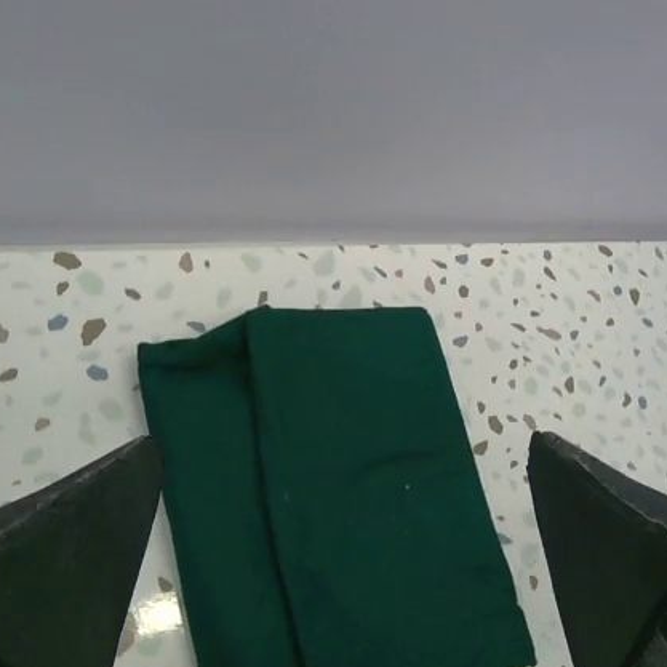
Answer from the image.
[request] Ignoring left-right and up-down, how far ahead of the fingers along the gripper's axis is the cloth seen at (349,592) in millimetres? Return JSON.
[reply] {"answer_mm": 80}
